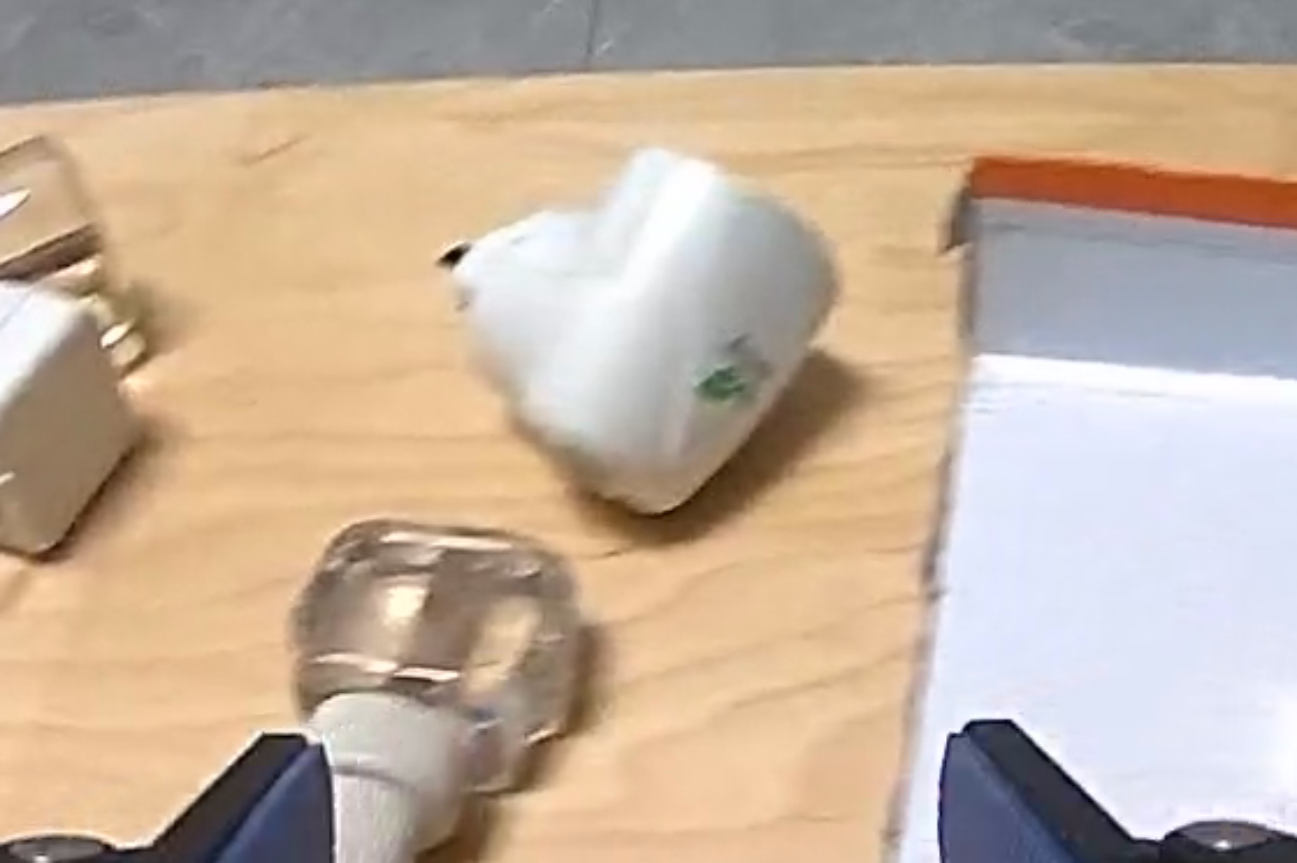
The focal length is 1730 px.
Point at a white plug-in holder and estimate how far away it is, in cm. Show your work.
Pixel: (648, 321)
Edges: (527, 429), (747, 187)
Size in the image = √((747 - 527)² + (429 - 187)²) = 327 px
Real size ≈ 5.6 cm
Depth = focal length × real size / size in the image = 1730 × 5.6 / 327 = 29.6 cm
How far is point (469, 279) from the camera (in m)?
0.321
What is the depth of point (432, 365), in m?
0.348
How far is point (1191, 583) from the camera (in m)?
0.285
